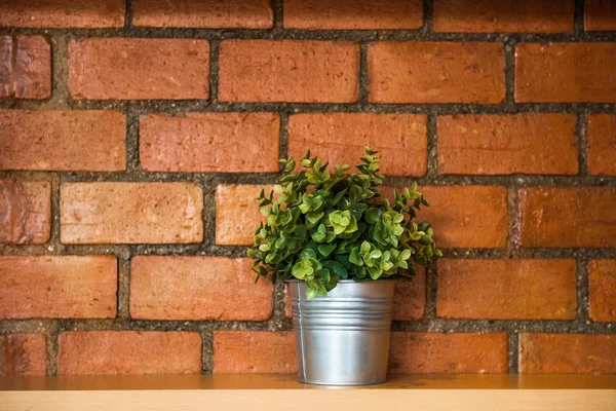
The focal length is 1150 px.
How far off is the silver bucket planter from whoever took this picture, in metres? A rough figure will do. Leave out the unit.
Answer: 1.2
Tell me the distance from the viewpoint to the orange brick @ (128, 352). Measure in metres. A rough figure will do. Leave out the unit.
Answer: 1.3
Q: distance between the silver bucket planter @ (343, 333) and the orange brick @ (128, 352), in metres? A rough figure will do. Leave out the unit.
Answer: 0.3
